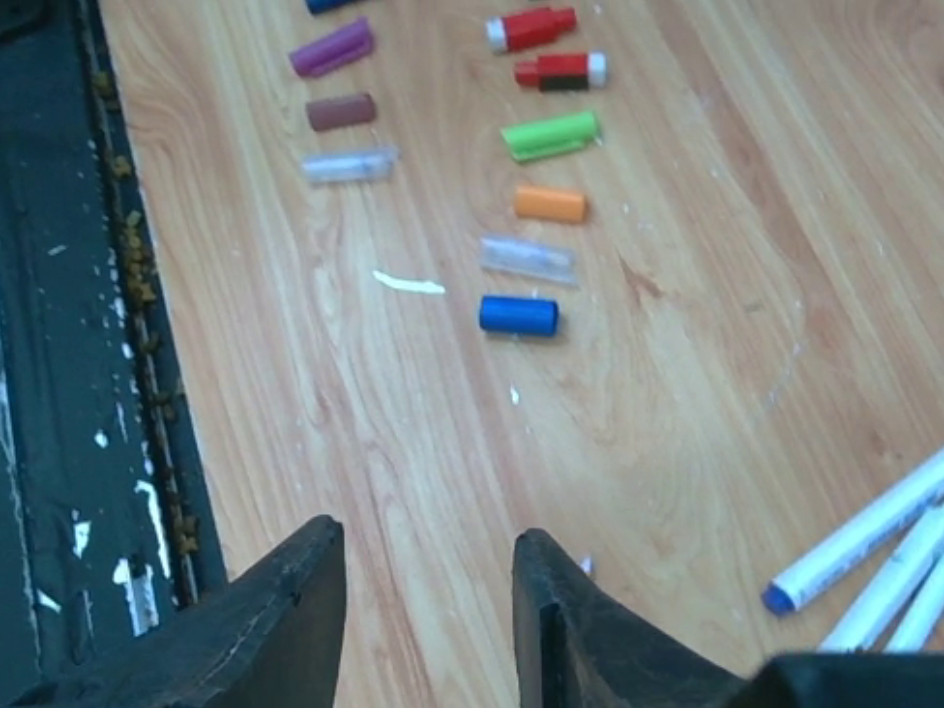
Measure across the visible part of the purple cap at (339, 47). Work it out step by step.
Actual span ~ 4.1 cm
Opposite edges: (295, 70), (371, 32)
Span in pixels = sqrt((371 - 295)**2 + (70 - 32)**2) = 85 px
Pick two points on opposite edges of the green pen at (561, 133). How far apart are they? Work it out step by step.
Actual span ~ 4.1 cm
Opposite edges: (507, 146), (599, 125)
Span in pixels = sqrt((599 - 507)**2 + (146 - 125)**2) = 94 px
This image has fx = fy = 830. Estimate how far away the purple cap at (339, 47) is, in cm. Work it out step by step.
Distance = focal length * actual span / span in pixels = 830 * 4.1 / 85 = 40.0 cm
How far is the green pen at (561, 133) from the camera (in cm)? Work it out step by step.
Distance = focal length * actual span / span in pixels = 830 * 4.1 / 94 = 36.2 cm
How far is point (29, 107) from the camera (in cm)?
43.0
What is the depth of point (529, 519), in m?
0.329
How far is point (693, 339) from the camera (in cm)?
33.7
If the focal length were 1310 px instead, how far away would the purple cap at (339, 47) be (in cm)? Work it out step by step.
Distance = focal length * actual span / span in pixels = 1310 * 4.1 / 85 = 63.2 cm
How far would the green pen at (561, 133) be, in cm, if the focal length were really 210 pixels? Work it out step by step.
Distance = focal length * actual span / span in pixels = 210 * 4.1 / 94 = 9.2 cm
